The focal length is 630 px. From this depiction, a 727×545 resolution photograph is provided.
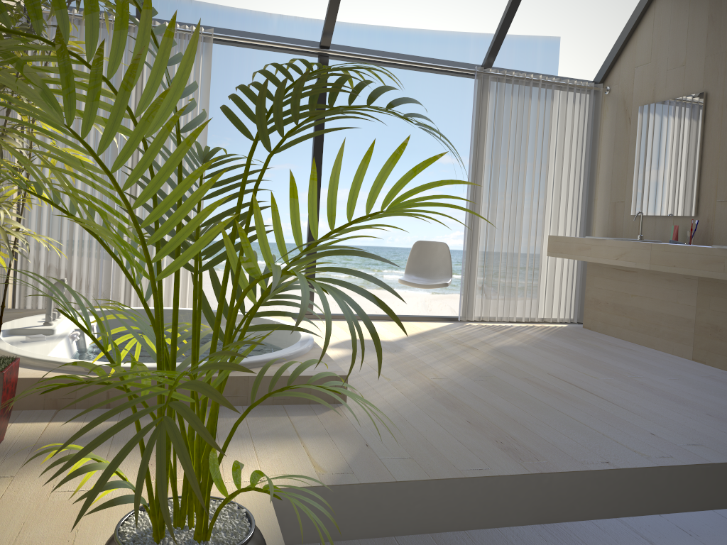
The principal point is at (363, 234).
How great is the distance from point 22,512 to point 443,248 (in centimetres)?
359

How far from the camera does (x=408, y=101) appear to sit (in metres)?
1.29

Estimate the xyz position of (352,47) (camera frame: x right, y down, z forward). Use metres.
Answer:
(-0.09, -1.47, 4.95)

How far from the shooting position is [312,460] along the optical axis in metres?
2.08

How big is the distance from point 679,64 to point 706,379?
235 centimetres

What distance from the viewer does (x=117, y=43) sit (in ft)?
2.97

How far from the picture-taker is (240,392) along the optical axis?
8.57 ft

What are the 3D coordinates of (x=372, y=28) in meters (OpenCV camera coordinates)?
(0.22, -5.03, 15.27)

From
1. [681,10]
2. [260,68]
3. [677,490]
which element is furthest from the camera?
[260,68]

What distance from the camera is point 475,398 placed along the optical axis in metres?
2.96

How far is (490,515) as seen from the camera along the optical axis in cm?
204

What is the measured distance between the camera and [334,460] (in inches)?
82.5

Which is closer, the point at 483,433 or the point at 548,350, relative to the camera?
the point at 483,433

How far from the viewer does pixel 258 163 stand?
1493cm

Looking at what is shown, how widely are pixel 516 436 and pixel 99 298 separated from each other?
3.13 meters

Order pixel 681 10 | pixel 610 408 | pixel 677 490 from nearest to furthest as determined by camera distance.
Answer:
pixel 677 490
pixel 610 408
pixel 681 10

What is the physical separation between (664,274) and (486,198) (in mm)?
1442

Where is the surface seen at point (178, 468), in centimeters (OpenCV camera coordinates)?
(-57, 72, 195)

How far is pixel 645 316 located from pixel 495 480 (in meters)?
3.11

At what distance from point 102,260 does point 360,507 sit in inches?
124

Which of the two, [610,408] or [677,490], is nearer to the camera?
[677,490]

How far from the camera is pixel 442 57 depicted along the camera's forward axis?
15378mm
